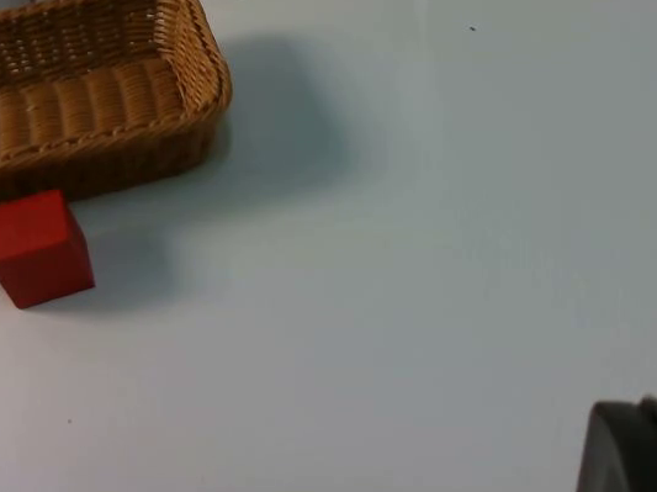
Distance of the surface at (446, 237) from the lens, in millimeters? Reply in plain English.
Its depth is about 510 millimeters.
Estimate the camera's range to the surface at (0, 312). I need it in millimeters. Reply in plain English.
That's 496 millimeters.
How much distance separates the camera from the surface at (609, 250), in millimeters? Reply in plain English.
The camera is 492 millimeters from the surface at (609, 250).
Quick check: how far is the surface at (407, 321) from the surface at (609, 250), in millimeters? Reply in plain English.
That's roughly 145 millimeters.
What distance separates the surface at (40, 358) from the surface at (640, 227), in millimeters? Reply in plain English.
The distance is about 397 millimeters.
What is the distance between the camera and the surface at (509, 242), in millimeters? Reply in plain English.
It's 503 millimeters away.
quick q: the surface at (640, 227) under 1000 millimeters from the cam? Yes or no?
yes
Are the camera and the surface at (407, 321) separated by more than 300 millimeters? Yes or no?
yes
